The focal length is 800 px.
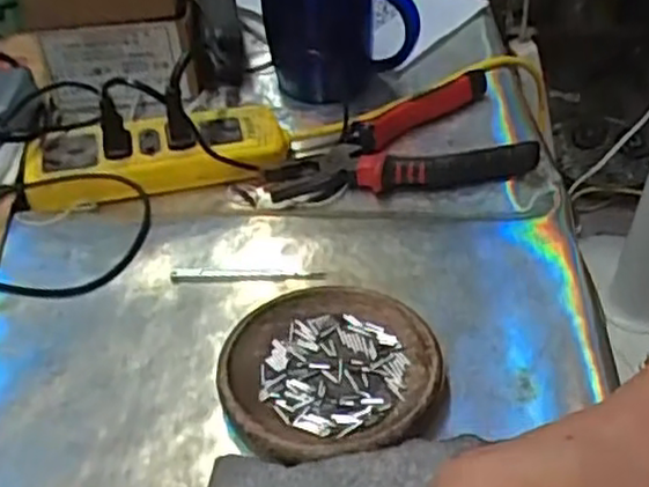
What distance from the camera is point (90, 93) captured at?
2.097 ft

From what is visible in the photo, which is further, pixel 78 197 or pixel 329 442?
pixel 78 197

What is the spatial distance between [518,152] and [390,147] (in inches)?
3.76

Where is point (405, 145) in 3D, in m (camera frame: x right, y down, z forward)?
(0.062, -0.074, 0.609)

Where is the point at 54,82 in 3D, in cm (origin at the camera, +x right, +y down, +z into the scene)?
(-20.1, -12.1, 63.6)

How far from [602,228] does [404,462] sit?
1.007 metres

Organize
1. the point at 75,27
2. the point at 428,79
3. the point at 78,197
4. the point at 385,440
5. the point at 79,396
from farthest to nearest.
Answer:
the point at 428,79, the point at 75,27, the point at 78,197, the point at 79,396, the point at 385,440

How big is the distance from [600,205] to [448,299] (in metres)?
0.933

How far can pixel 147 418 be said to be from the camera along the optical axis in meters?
0.434

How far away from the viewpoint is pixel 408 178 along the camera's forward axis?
0.572m

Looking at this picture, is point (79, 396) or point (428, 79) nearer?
point (79, 396)

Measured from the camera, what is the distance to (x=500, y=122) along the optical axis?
2.156ft

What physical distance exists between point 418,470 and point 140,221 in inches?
11.15

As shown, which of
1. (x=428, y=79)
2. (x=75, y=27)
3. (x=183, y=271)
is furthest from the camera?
(x=428, y=79)

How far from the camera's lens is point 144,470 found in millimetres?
410

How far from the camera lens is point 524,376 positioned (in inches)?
16.96

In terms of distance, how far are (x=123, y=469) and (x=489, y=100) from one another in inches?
16.08

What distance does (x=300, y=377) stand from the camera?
1.423ft

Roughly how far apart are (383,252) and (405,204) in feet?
0.220

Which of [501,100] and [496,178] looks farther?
[501,100]

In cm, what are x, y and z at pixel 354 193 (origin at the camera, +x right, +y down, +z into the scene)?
(2.2, -3.5, 56.9)

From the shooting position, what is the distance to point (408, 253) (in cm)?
50.5

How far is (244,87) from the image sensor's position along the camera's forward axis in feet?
2.188
